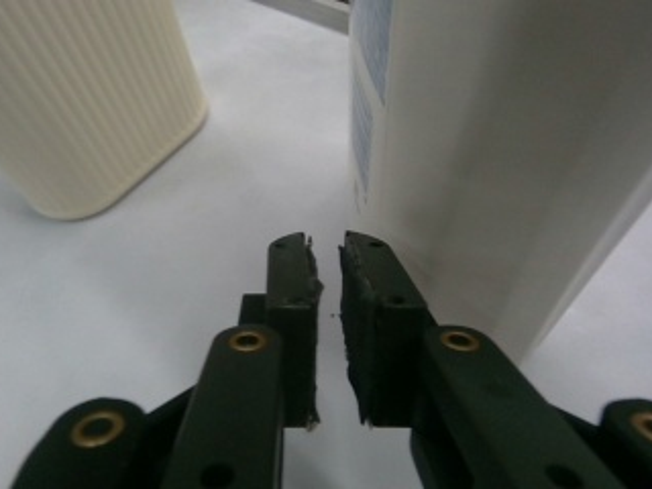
**Question:** What's the depth to the surface at (608,312)?
[1] 4.1 inches
[2] 5.9 inches
**Answer:** [2] 5.9 inches

**Question:** What's the range from the camera to the surface at (396,459)?
[1] 5.1 inches
[2] 3.0 inches
[3] 1.8 inches
**Answer:** [1] 5.1 inches

**Question:** What distance is the surface at (274,367) from the camera at?
[1] 4.4 inches
[2] 7.9 inches
[3] 2.5 inches
**Answer:** [3] 2.5 inches

**Question:** From where the camera sits, does the surface at (135,58) lie nearer than the surface at (245,29)?
[1] Yes
[2] No
**Answer:** [1] Yes

**Question:** Pick the farther one: the surface at (221,33) or the surface at (595,316).
[1] the surface at (221,33)
[2] the surface at (595,316)
**Answer:** [1] the surface at (221,33)

**Question:** How far does the surface at (396,459) sit from the surface at (245,29)?
[1] 5.0 inches
[2] 35.1 inches
[3] 18.3 inches
[4] 9.6 inches
**Answer:** [4] 9.6 inches

**Question:** Estimate how far the surface at (221,33) lies from the surface at (608,312) in the physical scene.
[1] 9.6 inches
[2] 6.3 inches
[3] 4.2 inches
**Answer:** [1] 9.6 inches

